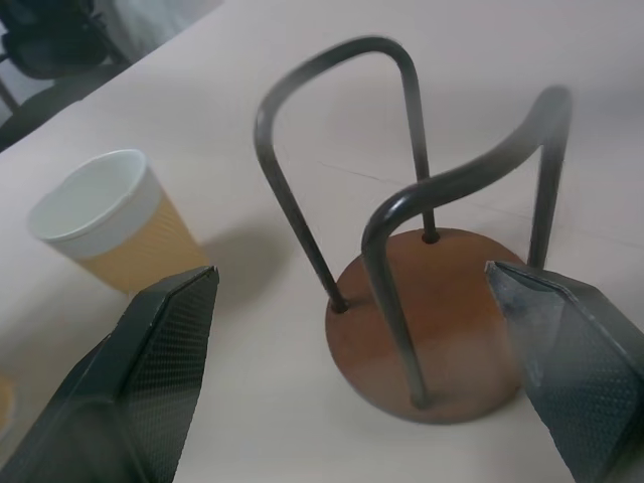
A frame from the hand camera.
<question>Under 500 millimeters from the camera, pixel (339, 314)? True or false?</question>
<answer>true</answer>
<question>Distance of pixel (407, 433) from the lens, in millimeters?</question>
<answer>168 millimeters</answer>
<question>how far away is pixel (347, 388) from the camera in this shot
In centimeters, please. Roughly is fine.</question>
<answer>19 centimeters</answer>
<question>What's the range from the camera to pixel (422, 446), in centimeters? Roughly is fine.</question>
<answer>16 centimeters</answer>
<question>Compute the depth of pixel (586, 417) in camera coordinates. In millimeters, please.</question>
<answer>68 millimeters</answer>
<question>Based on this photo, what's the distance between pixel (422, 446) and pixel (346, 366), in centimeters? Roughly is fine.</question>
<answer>5 centimeters</answer>
